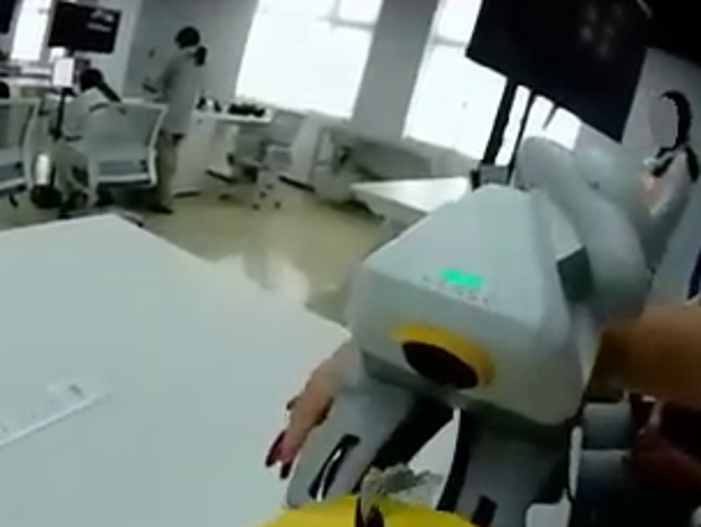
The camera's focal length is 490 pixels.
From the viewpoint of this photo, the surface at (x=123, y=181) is 284.9 cm away.
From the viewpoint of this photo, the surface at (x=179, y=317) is 78.8 cm away.
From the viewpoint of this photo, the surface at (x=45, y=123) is 339.5 cm away.
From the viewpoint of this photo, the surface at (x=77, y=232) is 100.9 cm away.
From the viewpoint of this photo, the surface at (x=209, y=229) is 360.2 cm away.
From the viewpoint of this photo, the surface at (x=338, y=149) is 495.0 cm away.
